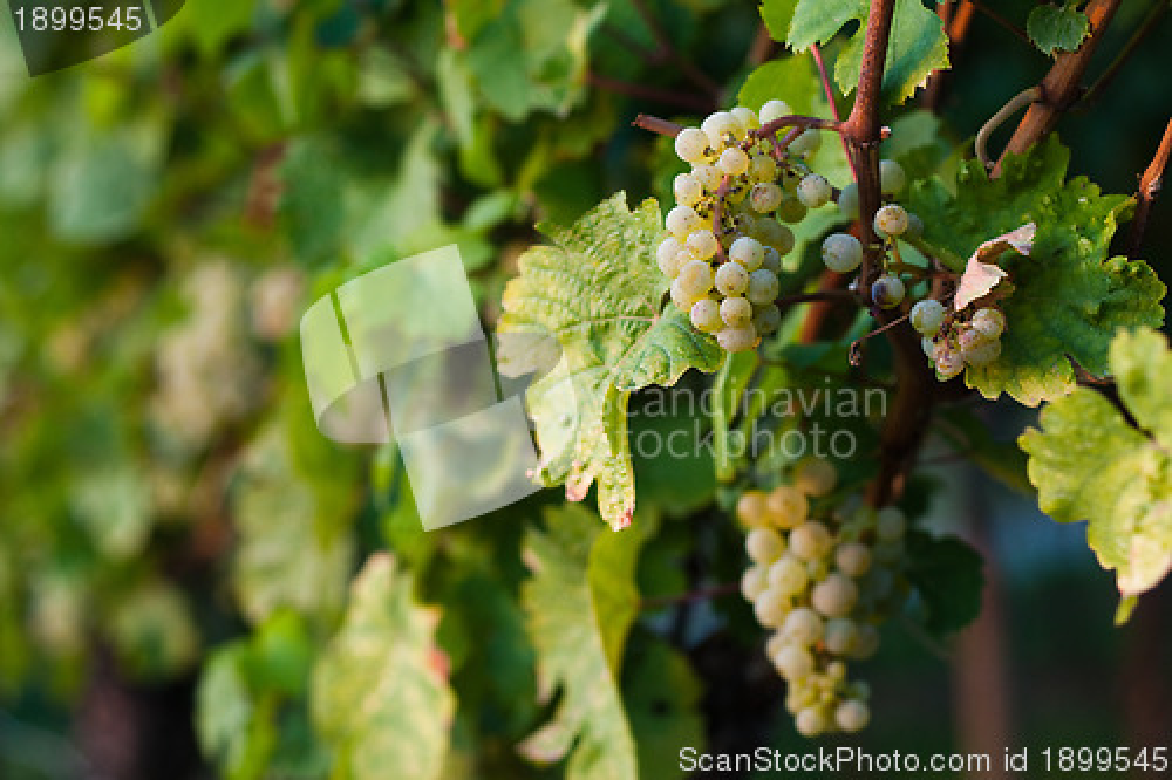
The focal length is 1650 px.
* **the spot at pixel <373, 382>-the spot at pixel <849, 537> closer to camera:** the spot at pixel <849, 537>
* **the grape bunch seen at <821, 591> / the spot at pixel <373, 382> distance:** 33.4 centimeters
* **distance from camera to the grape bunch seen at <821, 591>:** 74.6 centimeters
